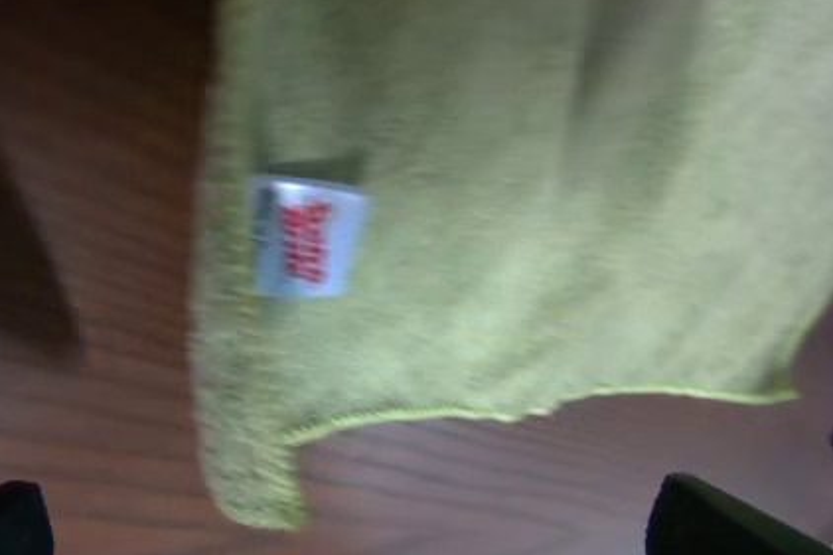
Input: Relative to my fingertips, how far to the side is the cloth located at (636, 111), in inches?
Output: Right 2.8 in
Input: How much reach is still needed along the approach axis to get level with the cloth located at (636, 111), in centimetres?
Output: 8.1 cm
